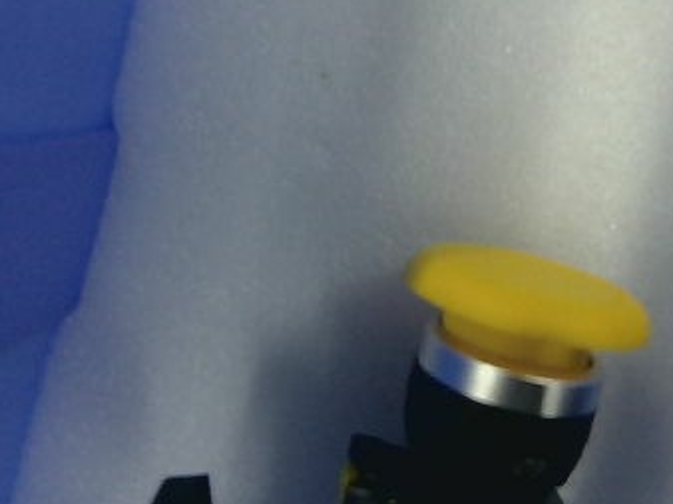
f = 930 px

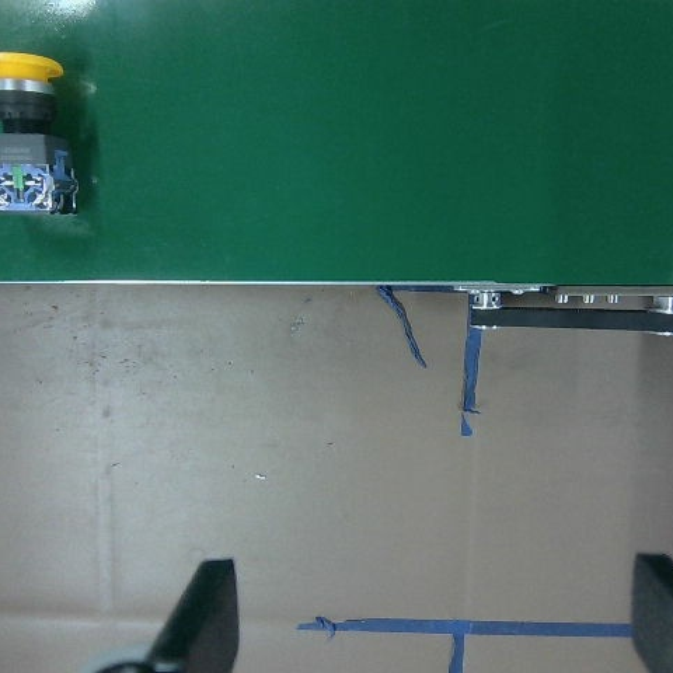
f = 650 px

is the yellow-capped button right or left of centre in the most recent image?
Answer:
left
